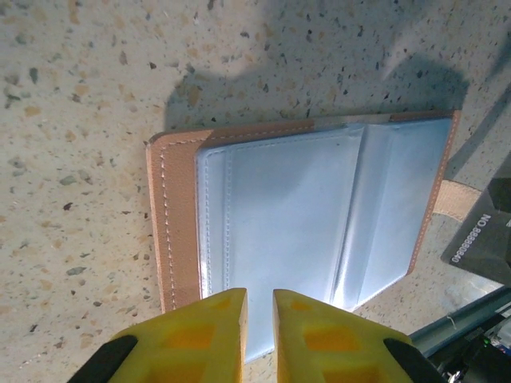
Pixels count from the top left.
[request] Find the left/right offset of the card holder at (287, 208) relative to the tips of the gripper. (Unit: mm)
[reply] Right: 10 millimetres
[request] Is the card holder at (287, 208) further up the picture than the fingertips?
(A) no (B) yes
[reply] B
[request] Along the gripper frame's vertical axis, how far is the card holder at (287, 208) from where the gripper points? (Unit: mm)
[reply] Up: 18 millimetres
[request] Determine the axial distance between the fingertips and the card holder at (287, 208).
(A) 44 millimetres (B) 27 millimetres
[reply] B
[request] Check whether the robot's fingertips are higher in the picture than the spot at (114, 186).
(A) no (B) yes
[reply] A
